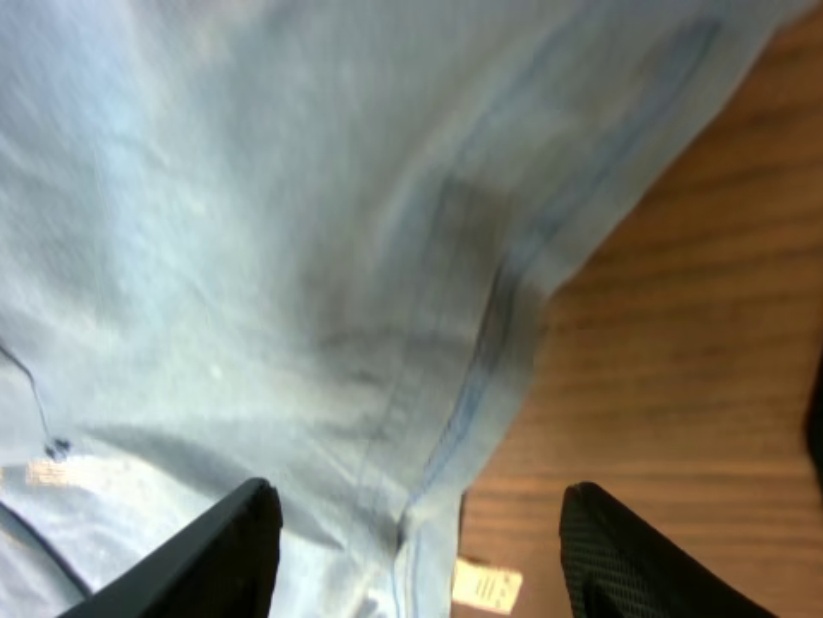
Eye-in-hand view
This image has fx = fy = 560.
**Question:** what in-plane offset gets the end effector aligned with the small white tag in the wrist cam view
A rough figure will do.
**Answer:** right by 2 cm and down by 11 cm

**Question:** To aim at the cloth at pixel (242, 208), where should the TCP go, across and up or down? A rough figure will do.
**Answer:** left by 4 cm and up by 4 cm

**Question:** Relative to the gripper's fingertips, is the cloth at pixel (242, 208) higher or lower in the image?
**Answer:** higher

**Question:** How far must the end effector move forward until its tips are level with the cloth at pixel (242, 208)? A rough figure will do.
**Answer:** around 7 cm

